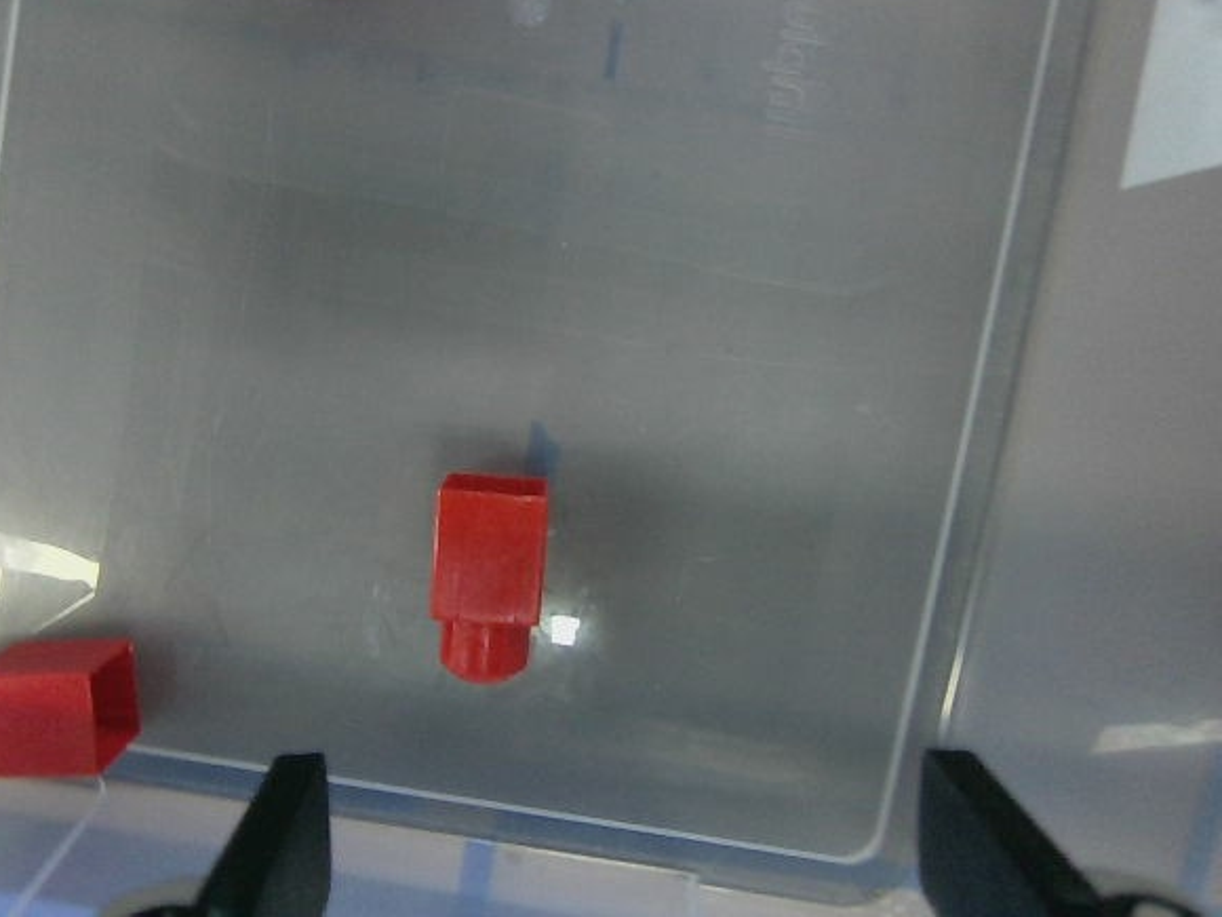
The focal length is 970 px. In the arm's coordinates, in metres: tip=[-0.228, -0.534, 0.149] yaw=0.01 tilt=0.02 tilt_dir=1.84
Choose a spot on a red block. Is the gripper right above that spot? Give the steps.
Red block: pixel (49, 707)
Where the gripper would land: (595, 556)
Gap right in the picture ~ -0.154 m
Gap up in the picture ~ -0.032 m
Picture right, in the arm's axes = (cos(yaw), sin(yaw)) = (cos(0.01), sin(0.01)) = (1.000, 0.010)
Picture up, in the arm's axes = (-sin(yaw), cos(yaw)) = (-0.010, 1.000)
Move = gap right * picture right + gap up * picture up = -0.154 * (1.000, 0.010) + (-0.032) * (-0.010, 1.000) = (-0.154, -0.034) m
New position = tip + move = (-0.228, -0.534) + (-0.154, -0.034) = (-0.382, -0.568) m
Distance to move = sqrt((-0.154)**2 + (-0.034)**2) = 0.158 m
Lined up (within 0.02 m)? 0.158 >= 0.02, so no
